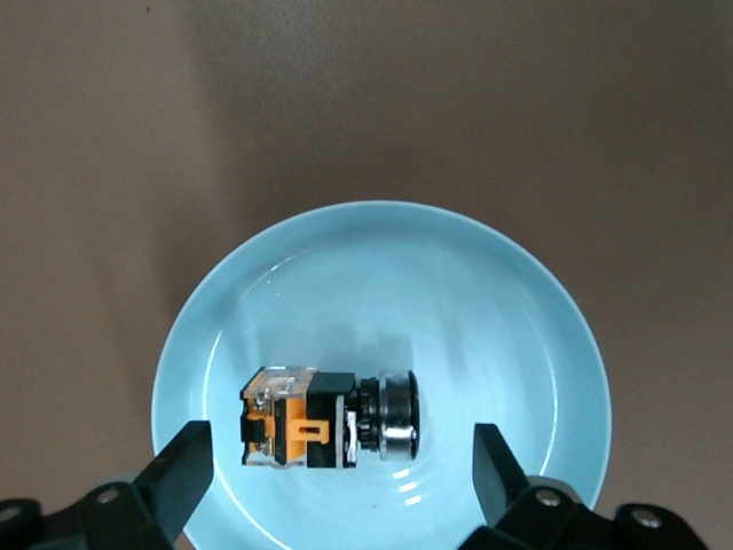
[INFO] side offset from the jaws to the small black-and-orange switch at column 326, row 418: left: 0.005 metres
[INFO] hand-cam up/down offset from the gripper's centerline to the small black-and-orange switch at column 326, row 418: up: 0.012 metres
